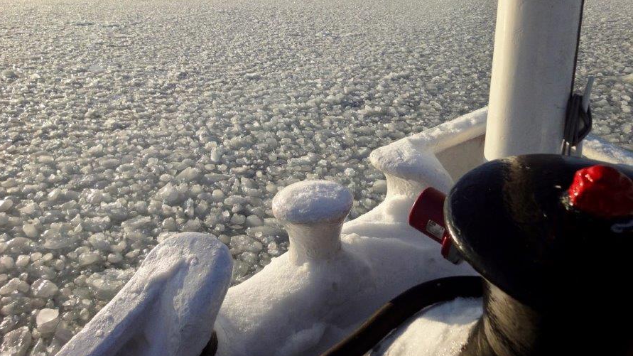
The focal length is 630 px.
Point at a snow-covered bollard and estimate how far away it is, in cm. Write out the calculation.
Pixel: (312, 217)
Endpoints: (307, 259), (317, 180)
Size in the image = √((317 - 307)² + (259 - 180)²) = 80 px
Real size ≈ 25.0 cm
Distance from the camera = focal length × real size / size in the image = 630 × 25.0 / 80 = 196.9 cm
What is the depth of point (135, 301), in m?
1.655
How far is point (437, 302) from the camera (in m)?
1.678
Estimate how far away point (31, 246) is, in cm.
267.5
